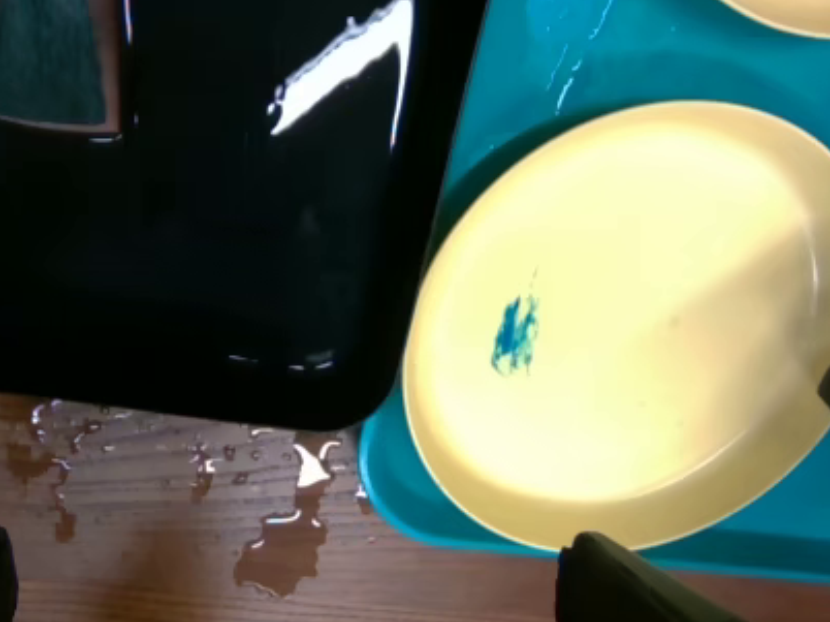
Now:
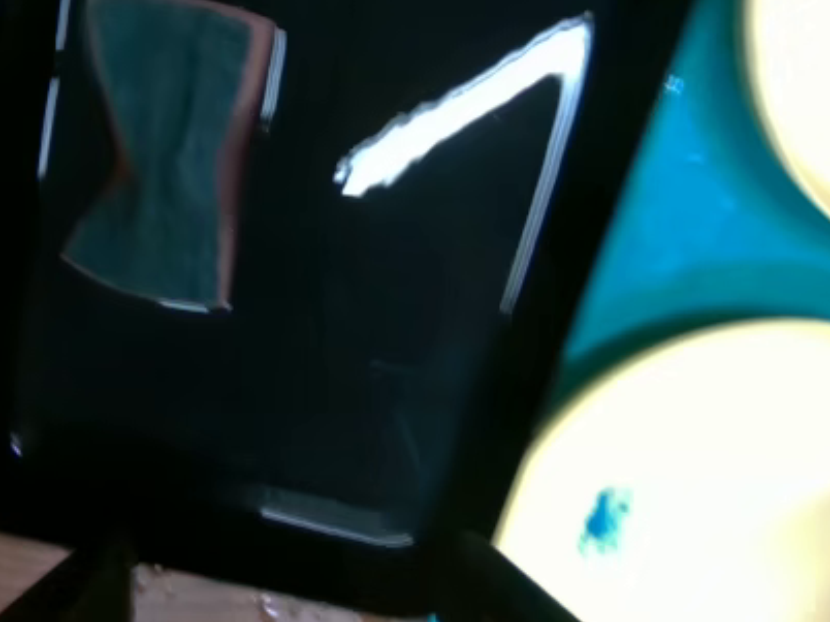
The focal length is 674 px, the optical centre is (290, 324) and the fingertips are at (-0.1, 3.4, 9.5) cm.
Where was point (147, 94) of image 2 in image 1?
out of view
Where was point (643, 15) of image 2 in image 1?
out of view
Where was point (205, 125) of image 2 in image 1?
out of view
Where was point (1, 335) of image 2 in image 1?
out of view
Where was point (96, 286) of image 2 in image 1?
out of view
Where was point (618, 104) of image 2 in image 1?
out of view
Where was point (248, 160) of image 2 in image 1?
out of view
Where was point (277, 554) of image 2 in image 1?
[203, 384]
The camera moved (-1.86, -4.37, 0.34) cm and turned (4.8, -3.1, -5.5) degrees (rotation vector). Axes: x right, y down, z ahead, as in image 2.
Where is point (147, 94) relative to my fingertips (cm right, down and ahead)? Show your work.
Match in image 1: out of view, so can't triangulate
Depth by eye ≈ 20.0 cm
Right of the camera = (x − centre x) × depth / focal length = (147 − 290) × 20.0 / 674 = -4.2 cm
Down from the camera = (y − centre y) × depth / focal length = (94 − 324) × 20.0 / 674 = -6.8 cm
Offset = (right, down, depth) − fingertips = (-4.2, -6.8, 20.0) − (-0.1, 3.4, 9.5) = (-4.1, -10.2, 10.5) cm
Would the fingertips close on that exact spot? no
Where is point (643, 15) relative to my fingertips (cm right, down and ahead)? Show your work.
Match in image 1: out of view, so can't triangulate
Depth by eye ≈ 20.5 cm
Right of the camera ≈ 10.9 cm
Down from the camera ≈ -9.5 cm
Offset = (right, down, depth) − fingertips = (10.9, -9.5, 20.5) − (-0.1, 3.4, 9.5) = (11.0, -12.9, 11.0) cm
Would the fingertips close on that exact spot? no
